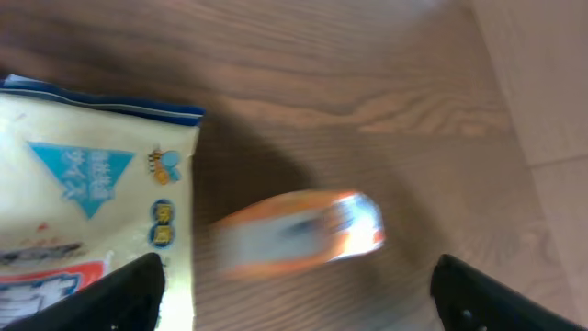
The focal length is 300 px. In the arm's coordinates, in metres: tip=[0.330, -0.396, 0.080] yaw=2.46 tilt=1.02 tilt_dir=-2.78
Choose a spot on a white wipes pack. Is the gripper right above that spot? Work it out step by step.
White wipes pack: pixel (96, 151)
Spot straight below the gripper: (195, 274)
Gap right in the image ≈ -0.057 m
Gap up in the image ≈ 0.040 m
Image right, in the arm's axes = (cos(yaw), sin(yaw)) = (cos(2.46), sin(2.46)) = (-0.777, 0.630)
Image up, in the arm's axes = (-sin(yaw), cos(yaw)) = (-0.630, -0.777)
Move = gap right · image right + gap up · image up = -0.057 · (-0.777, 0.630) + 0.040 · (-0.630, -0.777) = (0.019, -0.067) m
New position = tip + move = (0.330, -0.396) + (0.019, -0.067) = (0.349, -0.463) m
Length of the move = √(0.019² + (-0.067)²) = 0.070 m
Lined up (within 0.02 m)? 0.070 ≥ 0.02, so no
